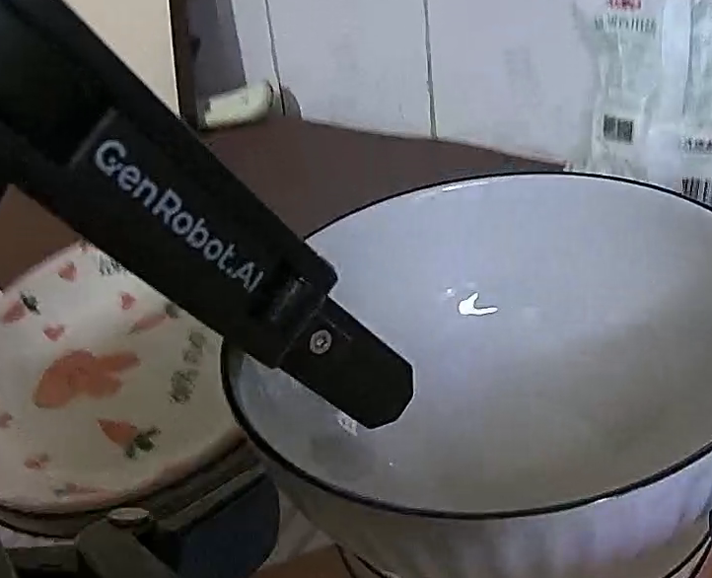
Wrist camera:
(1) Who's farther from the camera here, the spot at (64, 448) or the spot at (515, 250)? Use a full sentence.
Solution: Of the spot at (64, 448) and the spot at (515, 250), the one with the larger depth is the spot at (64, 448).
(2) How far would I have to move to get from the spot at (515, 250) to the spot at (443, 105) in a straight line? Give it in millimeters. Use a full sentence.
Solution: distance from the spot at (515, 250) to the spot at (443, 105) is roughly 396 millimetres
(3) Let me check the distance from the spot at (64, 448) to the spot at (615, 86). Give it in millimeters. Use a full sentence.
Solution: As the crow flies, the spot at (64, 448) to the spot at (615, 86) is 369 millimetres.
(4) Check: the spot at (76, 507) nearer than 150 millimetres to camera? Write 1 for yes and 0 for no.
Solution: 0
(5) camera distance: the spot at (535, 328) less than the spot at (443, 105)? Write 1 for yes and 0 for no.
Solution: 1
